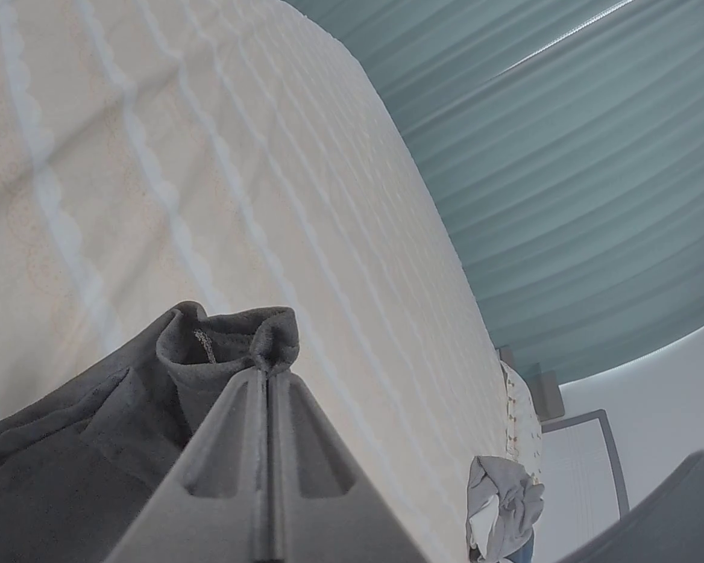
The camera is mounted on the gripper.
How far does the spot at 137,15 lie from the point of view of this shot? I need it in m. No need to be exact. 0.18 m
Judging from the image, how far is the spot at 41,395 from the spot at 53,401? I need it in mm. 7 mm
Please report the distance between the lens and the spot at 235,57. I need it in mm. 309 mm
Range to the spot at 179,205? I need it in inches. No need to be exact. 8 in
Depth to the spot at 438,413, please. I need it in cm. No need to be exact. 53 cm
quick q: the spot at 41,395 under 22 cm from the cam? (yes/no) yes
